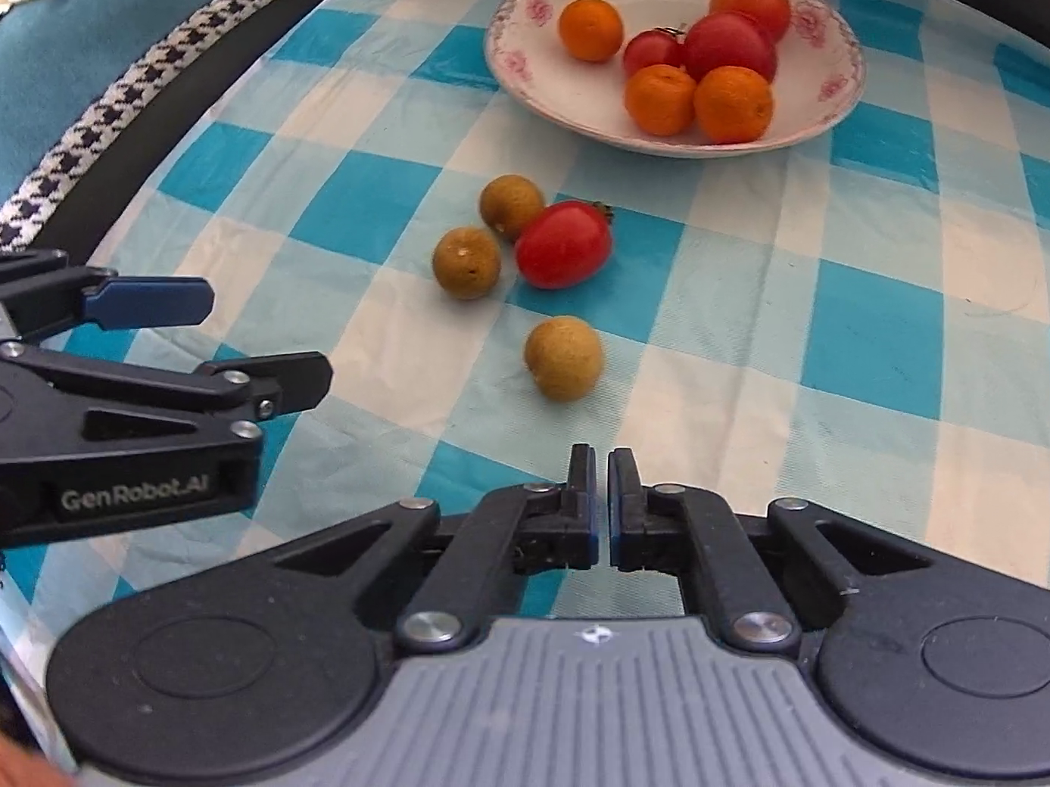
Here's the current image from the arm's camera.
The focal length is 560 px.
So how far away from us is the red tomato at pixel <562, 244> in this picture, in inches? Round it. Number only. 8
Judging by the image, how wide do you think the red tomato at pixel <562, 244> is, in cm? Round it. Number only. 4
